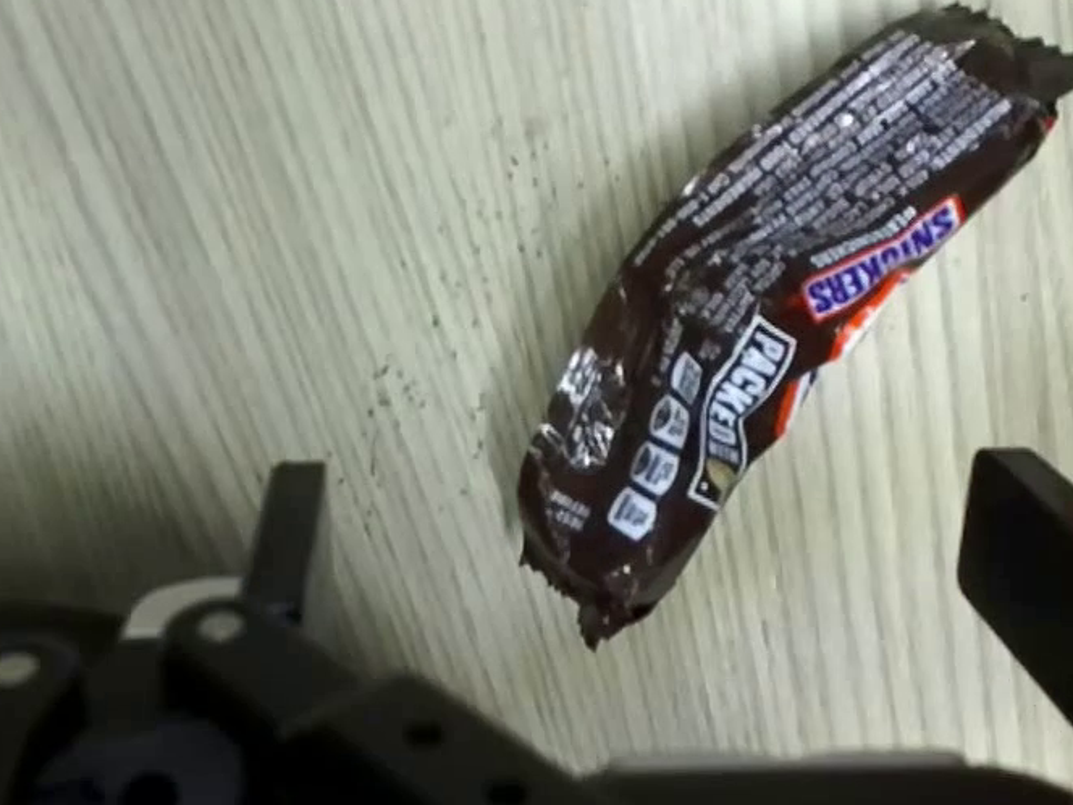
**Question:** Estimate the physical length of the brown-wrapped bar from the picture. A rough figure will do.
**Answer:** approximately 12cm

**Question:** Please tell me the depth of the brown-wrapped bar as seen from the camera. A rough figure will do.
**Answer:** approximately 20cm

